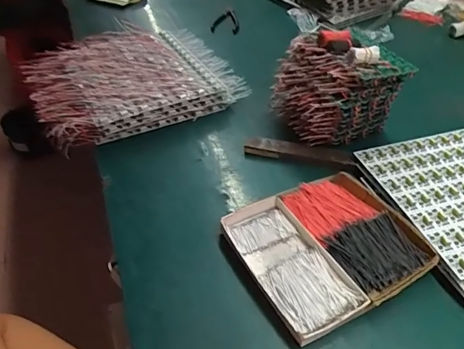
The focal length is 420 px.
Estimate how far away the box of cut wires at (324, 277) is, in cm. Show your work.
Opposite edges: (276, 312), (411, 223)
Physical size ≈ 20.2 cm
Size in the image = √((411 − 276)² + (312 − 223)²) = 162 px
Distance = focal length × physical size / size in the image = 420 × 20.2 / 162 = 52.4 cm
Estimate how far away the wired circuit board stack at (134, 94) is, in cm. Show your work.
Opposite edges: (36, 118), (228, 63)
Physical size ≈ 39.0 cm
Size in the image = √((228 − 36)² + (118 − 63)²) = 200 px
Distance = focal length × physical size / size in the image = 420 × 39.0 / 200 = 81.9 cm
